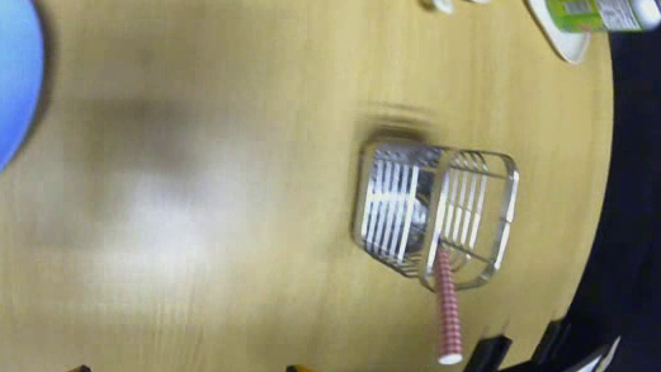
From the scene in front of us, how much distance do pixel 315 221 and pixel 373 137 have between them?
0.09 meters

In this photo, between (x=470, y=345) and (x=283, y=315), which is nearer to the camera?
(x=283, y=315)

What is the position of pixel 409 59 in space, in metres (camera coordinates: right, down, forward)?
(0.074, -0.123, 0.343)

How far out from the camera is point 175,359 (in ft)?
0.99

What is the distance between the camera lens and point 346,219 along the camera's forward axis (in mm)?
341

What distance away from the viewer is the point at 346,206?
1.113 feet

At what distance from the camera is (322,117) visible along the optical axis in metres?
0.32

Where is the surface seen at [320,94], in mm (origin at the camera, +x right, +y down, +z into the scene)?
(-5, -79, 311)

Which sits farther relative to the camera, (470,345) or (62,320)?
(470,345)

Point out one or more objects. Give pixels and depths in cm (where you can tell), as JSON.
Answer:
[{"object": "red-checked handle", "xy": [448, 312], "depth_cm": 22.8}, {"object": "wire cutlery holder", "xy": [437, 207]}, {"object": "wooden tabletop", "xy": [185, 154], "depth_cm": 27.3}]

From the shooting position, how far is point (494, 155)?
38.8 centimetres

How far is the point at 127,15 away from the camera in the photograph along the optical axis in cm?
23.8

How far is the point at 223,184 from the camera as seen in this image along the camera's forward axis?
0.29 meters

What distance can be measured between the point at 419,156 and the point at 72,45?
256mm

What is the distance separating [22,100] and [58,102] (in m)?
0.03

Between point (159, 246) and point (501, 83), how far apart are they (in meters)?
0.37

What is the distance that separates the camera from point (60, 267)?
245mm
